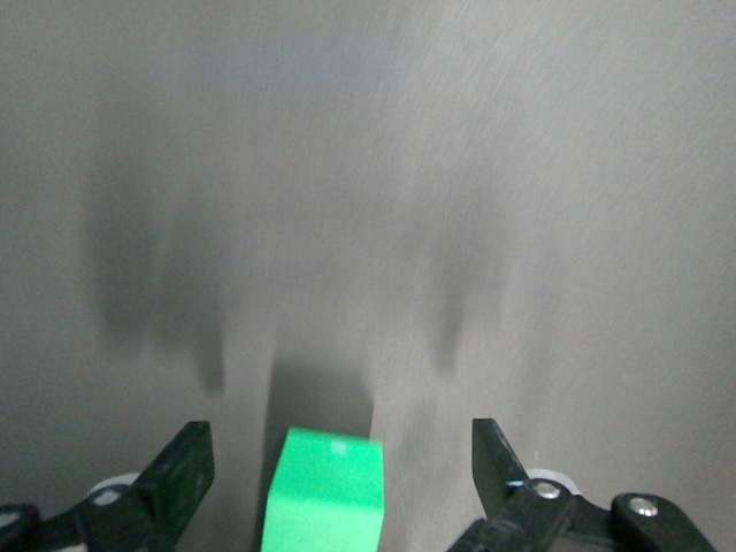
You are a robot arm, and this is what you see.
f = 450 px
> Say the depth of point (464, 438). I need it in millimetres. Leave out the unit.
186
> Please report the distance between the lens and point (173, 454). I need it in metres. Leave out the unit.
0.126
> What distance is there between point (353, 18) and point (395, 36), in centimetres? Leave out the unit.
1.6
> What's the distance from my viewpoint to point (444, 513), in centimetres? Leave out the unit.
18.9
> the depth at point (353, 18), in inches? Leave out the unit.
6.4
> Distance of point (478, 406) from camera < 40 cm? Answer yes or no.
yes
